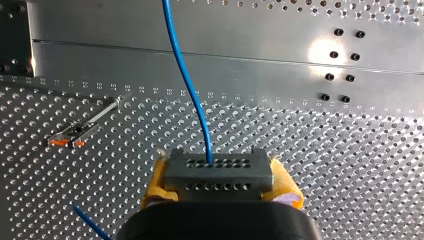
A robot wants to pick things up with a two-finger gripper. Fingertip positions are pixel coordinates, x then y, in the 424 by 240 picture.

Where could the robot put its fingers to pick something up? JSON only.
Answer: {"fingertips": [[73, 110], [73, 155]]}

